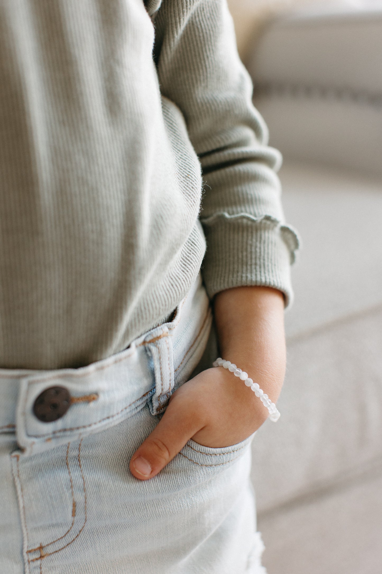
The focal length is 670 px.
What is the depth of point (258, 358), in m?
0.391
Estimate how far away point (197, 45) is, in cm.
40.0
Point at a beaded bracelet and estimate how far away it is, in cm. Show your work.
Location: (252, 385)
Opposite edges: (219, 357), (279, 415)
Span in pixels = sqrt((279 - 219)^2 + (415 - 357)^2) = 83 px
True span ≈ 4.8 cm
Distance = focal length * true span / span in pixels = 670 * 4.8 / 83 = 38.7 cm
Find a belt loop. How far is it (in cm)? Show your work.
Location: (161, 370)
Opposite edges: (158, 414), (165, 326)
Span in pixels = sqrt((165 - 158)^2 + (414 - 326)^2) = 88 px
True span ≈ 4.5 cm
Distance = focal length * true span / span in pixels = 670 * 4.5 / 88 = 34.3 cm
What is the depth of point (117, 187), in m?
0.315
